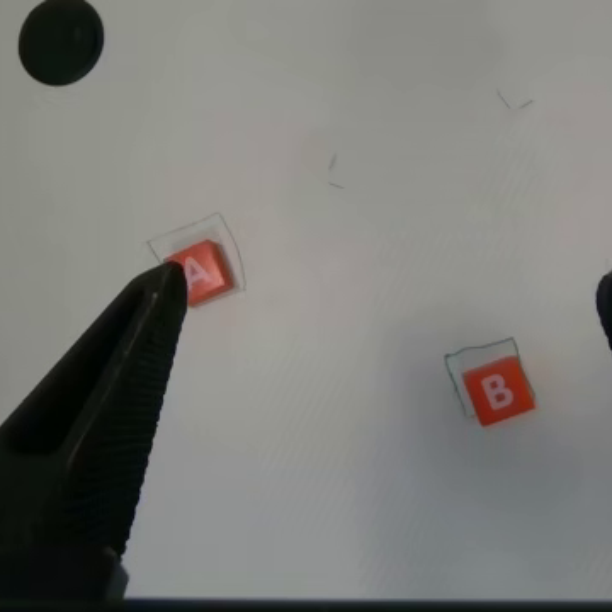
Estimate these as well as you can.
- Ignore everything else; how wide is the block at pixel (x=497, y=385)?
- 0.030 m
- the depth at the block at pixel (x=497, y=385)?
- 0.291 m
